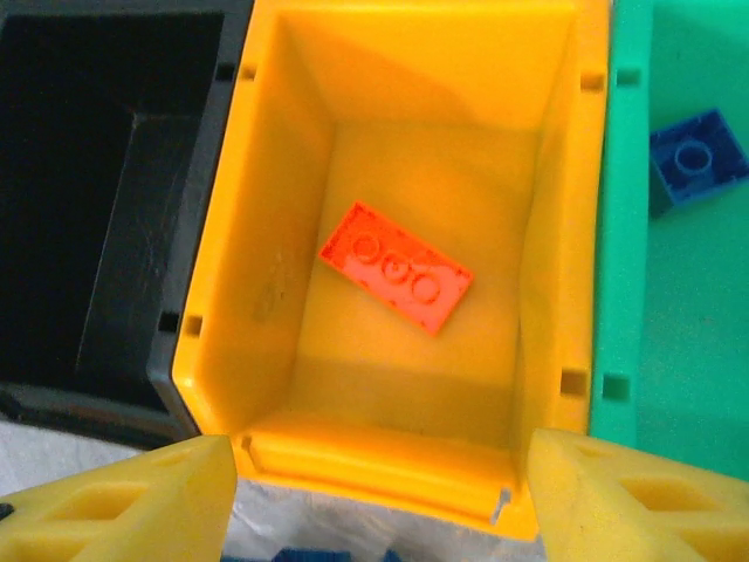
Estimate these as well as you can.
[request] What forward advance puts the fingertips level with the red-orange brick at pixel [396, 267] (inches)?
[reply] 4.6 in or so.
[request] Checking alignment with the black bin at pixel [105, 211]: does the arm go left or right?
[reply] Left for the black bin at pixel [105, 211].
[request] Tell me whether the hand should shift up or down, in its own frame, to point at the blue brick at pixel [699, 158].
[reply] Go up.
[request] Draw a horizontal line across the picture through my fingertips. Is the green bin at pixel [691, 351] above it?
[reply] Yes.
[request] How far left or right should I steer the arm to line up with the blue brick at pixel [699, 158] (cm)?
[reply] From here, 12.7 cm to the right.
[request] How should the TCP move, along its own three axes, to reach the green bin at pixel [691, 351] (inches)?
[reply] Move 5.0 in to the right, 1.3 in down and 3.3 in forward.
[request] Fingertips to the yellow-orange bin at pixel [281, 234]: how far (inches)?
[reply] Distance is 4.4 in.
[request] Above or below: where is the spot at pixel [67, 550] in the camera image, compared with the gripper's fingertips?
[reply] In the camera image, the spot at pixel [67, 550] is below the gripper's fingertips.
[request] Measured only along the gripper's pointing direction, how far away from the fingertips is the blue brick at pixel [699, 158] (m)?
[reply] Approx. 0.113 m.
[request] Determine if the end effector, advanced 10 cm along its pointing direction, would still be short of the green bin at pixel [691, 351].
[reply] no
